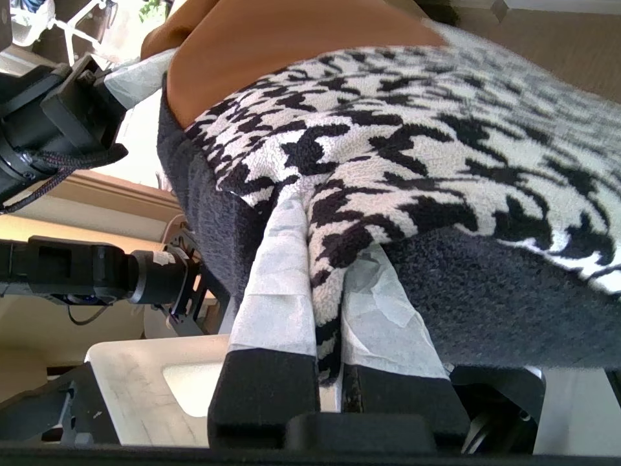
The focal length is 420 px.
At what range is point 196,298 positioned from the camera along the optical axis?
0.755 meters

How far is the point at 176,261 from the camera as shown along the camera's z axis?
0.750m

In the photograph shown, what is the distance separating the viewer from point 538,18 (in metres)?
0.923

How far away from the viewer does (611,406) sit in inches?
20.60

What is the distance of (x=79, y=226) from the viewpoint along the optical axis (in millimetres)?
1538

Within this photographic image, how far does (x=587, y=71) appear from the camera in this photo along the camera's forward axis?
842 millimetres

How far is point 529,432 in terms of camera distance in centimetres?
59.5

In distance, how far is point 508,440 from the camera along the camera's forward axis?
2.006ft
